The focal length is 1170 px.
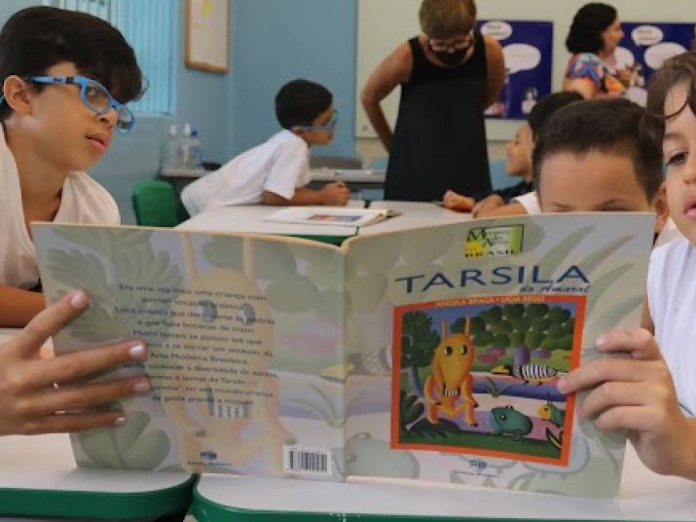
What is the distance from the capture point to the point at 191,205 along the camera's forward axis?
14.2ft

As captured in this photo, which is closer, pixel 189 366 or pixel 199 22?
pixel 189 366

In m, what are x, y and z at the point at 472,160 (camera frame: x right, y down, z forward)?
(0.46, -0.37, 4.33)

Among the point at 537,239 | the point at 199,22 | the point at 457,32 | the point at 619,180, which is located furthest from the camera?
the point at 199,22

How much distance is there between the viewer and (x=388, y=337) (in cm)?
94

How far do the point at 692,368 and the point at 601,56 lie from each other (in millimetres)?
3763

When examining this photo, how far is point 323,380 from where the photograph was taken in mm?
940

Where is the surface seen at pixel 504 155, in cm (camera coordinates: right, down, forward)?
(83, -56, 627)

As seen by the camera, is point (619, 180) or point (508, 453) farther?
point (619, 180)

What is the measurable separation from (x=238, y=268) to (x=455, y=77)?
3421mm

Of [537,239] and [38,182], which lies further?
[38,182]

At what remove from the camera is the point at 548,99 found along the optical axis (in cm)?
343

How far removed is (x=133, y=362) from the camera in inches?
37.7

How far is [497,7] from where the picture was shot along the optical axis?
625 cm

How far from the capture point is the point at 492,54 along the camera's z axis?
169 inches

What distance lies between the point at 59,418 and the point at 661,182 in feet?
4.27

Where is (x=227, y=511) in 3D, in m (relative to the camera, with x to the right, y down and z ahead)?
(-0.10, 0.20, 0.92)

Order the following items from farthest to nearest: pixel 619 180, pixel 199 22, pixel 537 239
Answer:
pixel 199 22, pixel 619 180, pixel 537 239

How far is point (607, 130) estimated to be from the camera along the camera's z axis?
1.89m

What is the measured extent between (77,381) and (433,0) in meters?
3.18

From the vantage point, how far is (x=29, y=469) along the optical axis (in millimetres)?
1004

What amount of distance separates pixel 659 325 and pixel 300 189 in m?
2.96

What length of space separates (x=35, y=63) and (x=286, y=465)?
1.13 m
